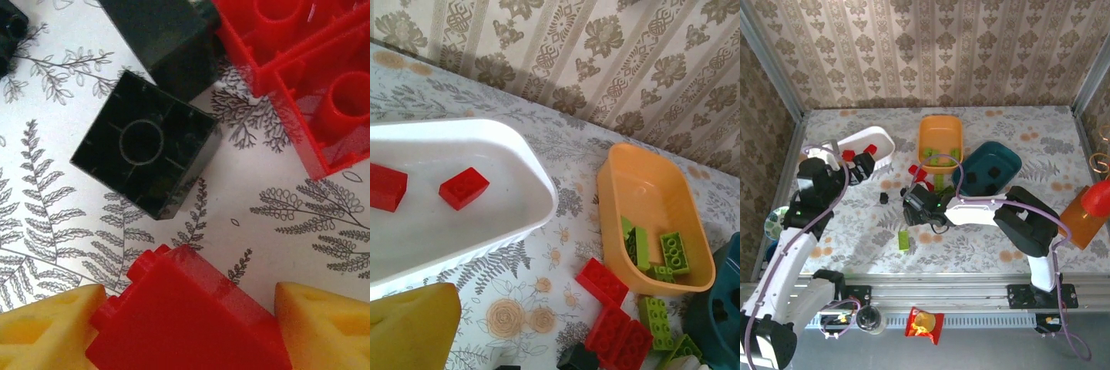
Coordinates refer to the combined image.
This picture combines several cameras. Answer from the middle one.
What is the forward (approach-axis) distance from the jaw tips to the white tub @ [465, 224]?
22.6 cm

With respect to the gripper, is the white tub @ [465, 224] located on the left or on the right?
left

